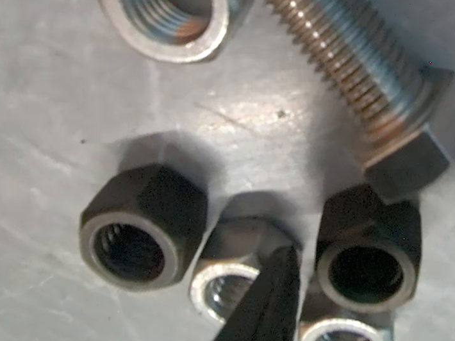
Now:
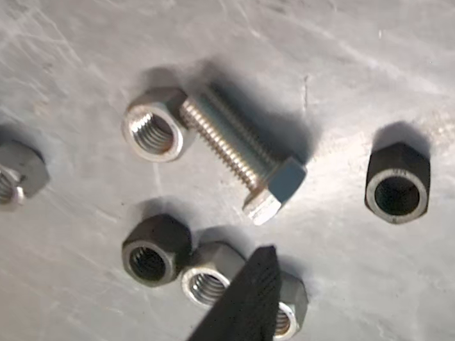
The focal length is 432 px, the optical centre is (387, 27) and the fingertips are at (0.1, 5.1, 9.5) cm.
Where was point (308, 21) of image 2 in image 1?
out of view
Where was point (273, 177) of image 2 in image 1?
[431, 117]
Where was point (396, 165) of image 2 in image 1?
out of view
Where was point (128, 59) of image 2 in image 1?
out of view
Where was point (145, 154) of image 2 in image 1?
[144, 44]
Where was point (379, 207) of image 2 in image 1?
out of view
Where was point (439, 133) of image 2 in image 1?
out of view
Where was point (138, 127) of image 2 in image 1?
out of view
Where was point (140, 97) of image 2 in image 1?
out of view
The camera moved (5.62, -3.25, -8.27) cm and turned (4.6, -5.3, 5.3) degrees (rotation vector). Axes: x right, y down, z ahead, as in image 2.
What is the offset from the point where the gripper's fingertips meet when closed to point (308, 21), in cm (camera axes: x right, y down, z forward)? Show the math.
Match in image 1: out of view, so can't triangulate
Depth ≈ 15.6 cm
Right of the camera = (x − centre x) × depth ÷ focal length = (308 − 387) × 15.6 ÷ 432 = -2.9 cm
Down from the camera = (y − centre y) × depth ÷ focal length = (21 − 27) × 15.6 ÷ 432 = -0.2 cm
From the fingertips = (right, down, depth) − fingertips = (-2.9, -0.2, 15.6) − (0.1, 5.1, 9.5) = (-3.0, -5.3, 6.1) cm
Between the fingers? no
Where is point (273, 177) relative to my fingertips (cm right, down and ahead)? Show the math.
Match in image 1: (431, 117)
Lens distortion: small
Without the rotation = (431, 117) rotated by (-4.6, 5.3, -5.3) degrees = (483, 149)
Parallax in x = 483 − 273 = 210 px
Pixels from centre = 483 − 387 = 96 px
Depth = (focal length × move right − pixels from centre × move ahead) ÷ parallax = (432 × 5.62 − 96 × (-8.27)) ÷ 210 = (2427.84 − (-793.92)) ÷ 210 = 3221.76 ÷ 210 = 15.3 cm
Right of the camera ≈ -4.0 cm
Down from the camera ≈ 5.0 cm
From the fingertips = (right, down, depth) − fingertips = (-4.0, 5.0, 15.3) − (0.1, 5.1, 9.5) = (-4.1, -0.1, 5.8) cm
Between the fingers? no
